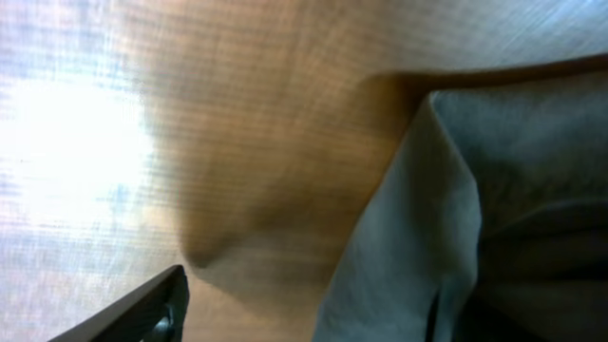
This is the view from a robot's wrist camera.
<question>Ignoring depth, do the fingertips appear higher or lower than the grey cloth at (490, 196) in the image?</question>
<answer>lower</answer>
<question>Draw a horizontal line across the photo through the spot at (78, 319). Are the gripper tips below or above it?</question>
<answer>above</answer>
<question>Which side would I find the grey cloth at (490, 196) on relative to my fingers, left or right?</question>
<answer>right</answer>
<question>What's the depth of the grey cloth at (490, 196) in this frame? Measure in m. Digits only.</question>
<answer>0.086</answer>
